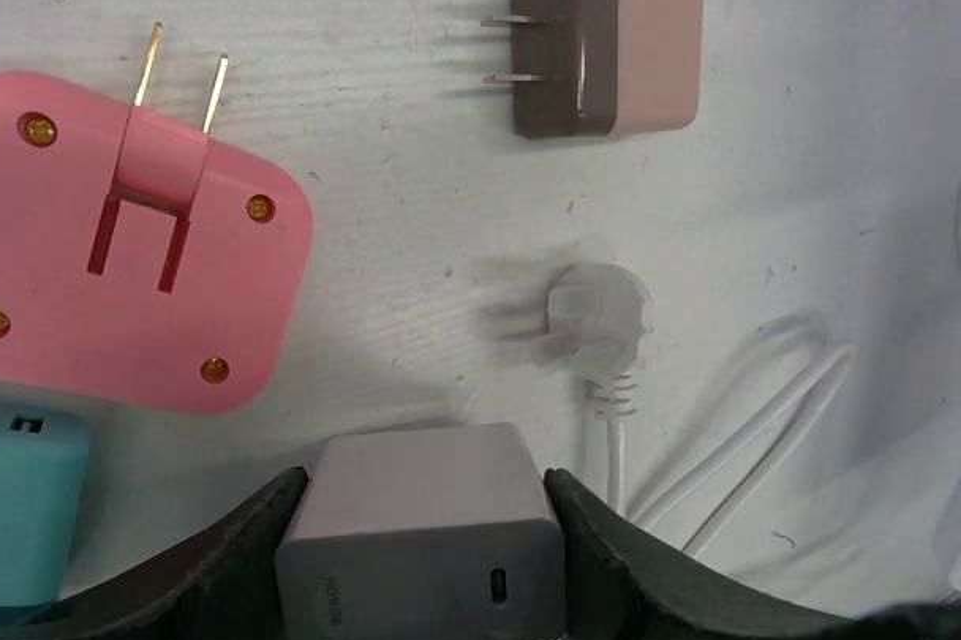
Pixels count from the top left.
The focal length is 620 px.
1. How far would my fingertips travel in a straight line to get to the teal plug? Roughly is fine.
83 millimeters
2. Euclidean distance, fingertips → the grey charger? Roughly is fine.
35 millimeters
